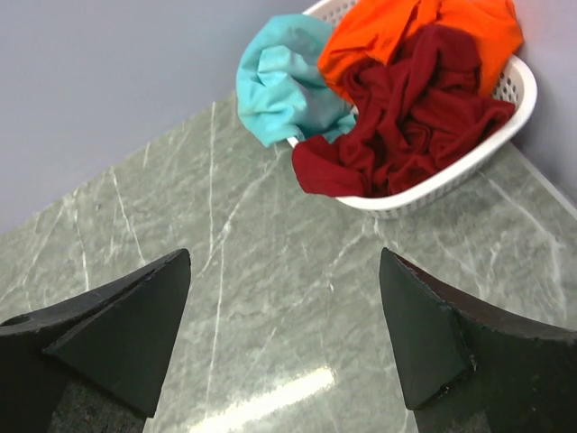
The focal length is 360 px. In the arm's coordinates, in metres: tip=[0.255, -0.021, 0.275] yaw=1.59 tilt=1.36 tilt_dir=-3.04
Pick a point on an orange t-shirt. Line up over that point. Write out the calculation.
Orange t-shirt: at (373, 27)
Going straight down, the gripper lands at: (390, 340)
Offset right in the picture ≈ 0.038 m (as if seen from straight overhead; perspective puts the point's pixel left of the landing spot)
Offset up in the picture ≈ 0.355 m
Picture right, in the arm's axes = (cos(yaw), sin(yaw)) = (cos(1.59), sin(1.59)) = (-0.019, 1.000)
Picture up, in the arm's axes = (-sin(yaw), cos(yaw)) = (-1.000, -0.019)
Move = offset right × picture right + offset up × picture up = 0.038 × (-0.019, 1.000) + 0.355 × (-1.000, -0.019) = (-0.356, 0.031) m
New position = tip + move = (0.255, -0.021) + (-0.356, 0.031) = (-0.101, 0.010) m
Length of the move = √((-0.356)² + 0.031²) = 0.357 m
Lined up before the move (within 0.02 m)? 0.357 ≥ 0.02, so no
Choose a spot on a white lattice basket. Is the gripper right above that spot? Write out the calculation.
White lattice basket: at (516, 87)
Going straight down, the gripper lands at: (390, 340)
Offset right in the picture ≈ 0.166 m
Offset up in the picture ≈ 0.230 m
Picture right, in the arm's axes = (cos(yaw), sin(yaw)) = (cos(1.59), sin(1.59)) = (-0.019, 1.000)
Picture up, in the arm's axes = (-sin(yaw), cos(yaw)) = (-1.000, -0.019)
Move = offset right × picture right + offset up × picture up = 0.166 × (-0.019, 1.000) + 0.230 × (-1.000, -0.019) = (-0.233, 0.162) m
New position = tip + move = (0.255, -0.021) + (-0.233, 0.162) = (0.022, 0.141) m
Length of the move = √((-0.233)² + 0.162²) = 0.284 m
Lined up (within 0.02 m)? 0.284 ≥ 0.02, so no
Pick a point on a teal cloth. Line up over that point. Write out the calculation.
Teal cloth: at (287, 101)
Going straight down, the gripper lands at: (390, 340)
Offset right in the picture ≈ -0.079 m
Offset up in the picture ≈ 0.276 m
Picture right, in the arm's axes = (cos(yaw), sin(yaw)) = (cos(1.59), sin(1.59)) = (-0.019, 1.000)
Picture up, in the arm's axes = (-sin(yaw), cos(yaw)) = (-1.000, -0.019)
Move = offset right × picture right + offset up × picture up = -0.079 × (-0.019, 1.000) + 0.276 × (-1.000, -0.019) = (-0.274, -0.084) m
New position = tip + move = (0.255, -0.021) + (-0.274, -0.084) = (-0.019, -0.105) m
Length of the move = √((-0.274)² + (-0.084)²) = 0.287 m
Lined up before the move (within 0.02 m)? 0.287 ≥ 0.02, so no
